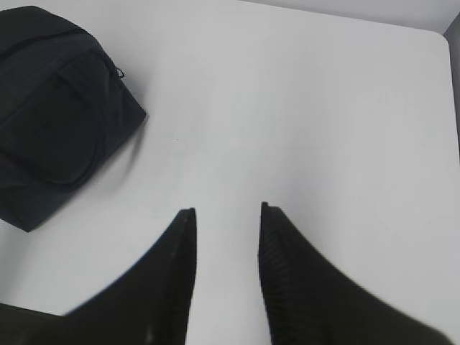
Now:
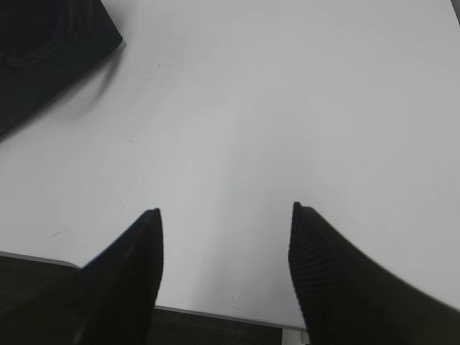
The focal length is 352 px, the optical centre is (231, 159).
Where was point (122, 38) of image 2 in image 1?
[146, 113]
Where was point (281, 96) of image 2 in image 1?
[282, 176]
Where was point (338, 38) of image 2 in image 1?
[338, 112]
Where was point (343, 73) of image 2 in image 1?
[339, 153]
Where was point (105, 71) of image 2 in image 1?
[132, 145]
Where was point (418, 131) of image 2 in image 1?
[396, 220]
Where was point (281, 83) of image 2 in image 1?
[283, 161]
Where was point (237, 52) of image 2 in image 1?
[246, 125]
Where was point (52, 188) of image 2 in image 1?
[94, 263]
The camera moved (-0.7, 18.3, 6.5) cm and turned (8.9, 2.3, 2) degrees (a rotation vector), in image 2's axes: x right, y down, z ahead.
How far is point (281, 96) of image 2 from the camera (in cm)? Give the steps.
Same point in image 1: (282, 176)
Lens distortion: small
Without the rotation = (282, 176) rotated by (-8.9, -2.3, -2) degrees = (270, 230)
Parallax in y = 230 - 96 = 134 px
Pixels from centre = 230 - 159 = 71 px
Depth = (focal length * move down - pixels from centre * move ahead) / parallax = (352 * 18.3 - 71 * 6.5) / 134 = (6441.6 - 461.5) / 134 = 5980.1 / 134 = 44.6 cm
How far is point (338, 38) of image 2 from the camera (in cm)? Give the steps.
Same point in image 1: (338, 112)
Lens distortion: small
Without the rotation = (338, 112) rotated by (-8.9, -2.3, -2) degrees = (321, 164)
Parallax in y = 164 - 38 = 126 px
Pixels from centre = 164 - 159 = 5 px
Depth = (focal length * move down - pixels from centre * move ahead) / parallax = (352 * 18.3 - 5 * 6.5) / 126 = (6441.6 - 32.5) / 126 = 6409.1 / 126 = 50.9 cm
